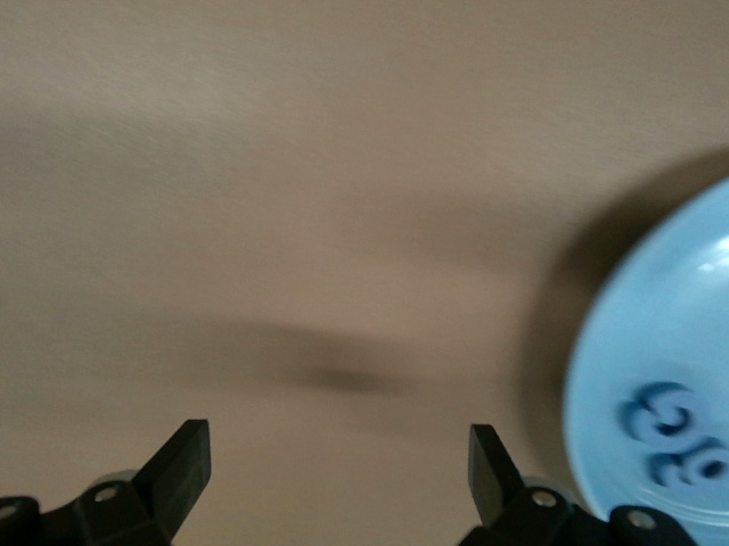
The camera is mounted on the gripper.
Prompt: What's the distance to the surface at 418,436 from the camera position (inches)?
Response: roughly 8.5 in

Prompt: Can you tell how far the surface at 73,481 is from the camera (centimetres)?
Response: roughly 22.6 cm

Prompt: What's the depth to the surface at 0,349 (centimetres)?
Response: roughly 21.0 cm

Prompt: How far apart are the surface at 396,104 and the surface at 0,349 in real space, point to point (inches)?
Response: roughly 8.6 in

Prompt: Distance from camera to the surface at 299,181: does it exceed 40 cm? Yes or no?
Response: no

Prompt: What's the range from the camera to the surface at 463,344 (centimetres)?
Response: roughly 20.4 cm

